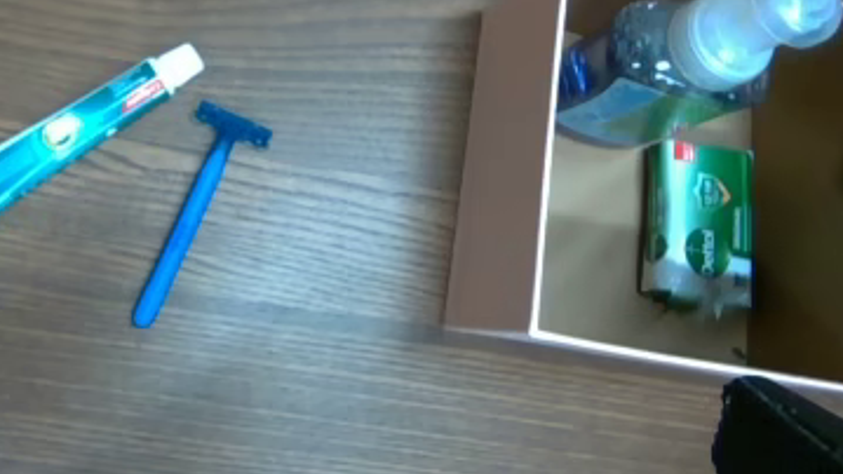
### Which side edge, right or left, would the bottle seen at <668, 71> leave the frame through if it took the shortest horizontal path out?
right

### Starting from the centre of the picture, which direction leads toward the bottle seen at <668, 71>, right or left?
right

